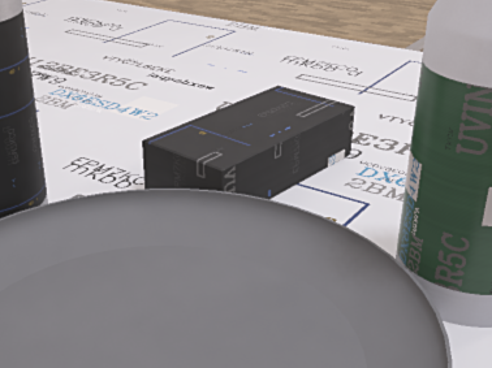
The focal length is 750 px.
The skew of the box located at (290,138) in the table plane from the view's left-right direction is 50 degrees.
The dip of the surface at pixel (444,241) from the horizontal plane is 90 degrees.
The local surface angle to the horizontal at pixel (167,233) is 21 degrees.
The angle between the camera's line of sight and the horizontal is 26 degrees.
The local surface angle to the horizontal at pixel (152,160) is 90 degrees.
